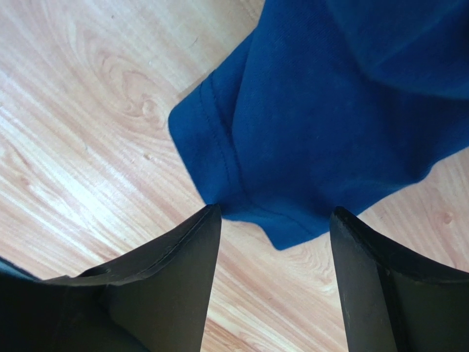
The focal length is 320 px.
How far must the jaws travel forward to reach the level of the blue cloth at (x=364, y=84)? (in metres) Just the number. 0.030
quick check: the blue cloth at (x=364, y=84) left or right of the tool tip right
